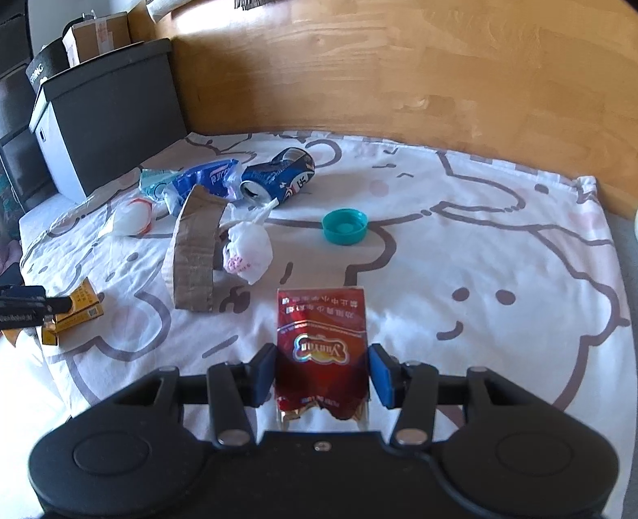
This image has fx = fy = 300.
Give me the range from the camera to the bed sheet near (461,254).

The camera is 28.6 cm from the bed sheet near (461,254).

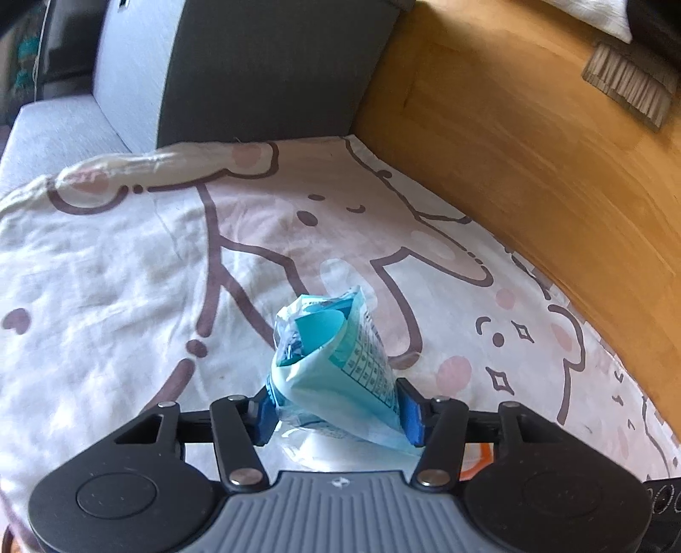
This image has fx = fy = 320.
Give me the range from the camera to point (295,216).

The camera is 31.5 cm from point (295,216).

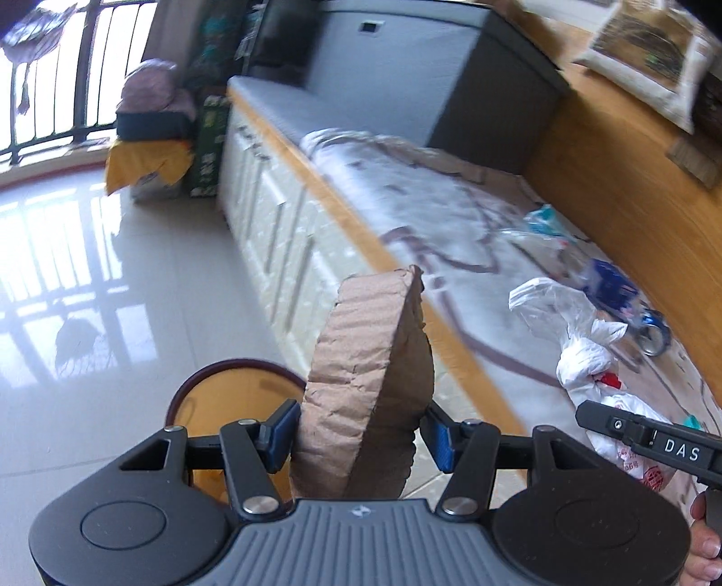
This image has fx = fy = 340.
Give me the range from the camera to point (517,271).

The camera is 37.8 cm from point (517,271).

